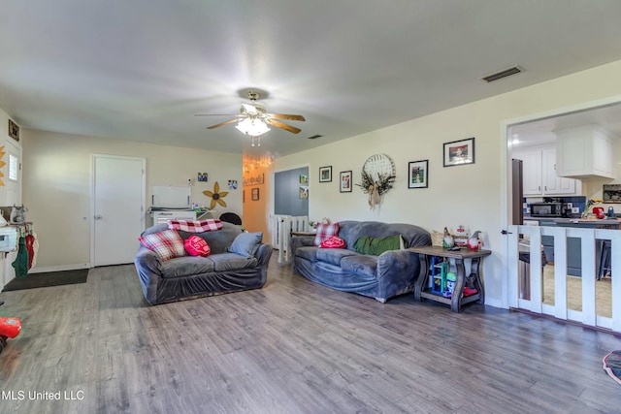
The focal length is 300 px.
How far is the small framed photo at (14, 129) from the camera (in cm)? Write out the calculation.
Opposite edges: (8, 119), (18, 141)
Physical span ≈ 36.6 cm
Span in the image = √((18 − 8)² + (141 − 119)²) = 24 px
Depth = focal length × physical span / span in the image = 300 × 36.6 / 24 = 457.5 cm
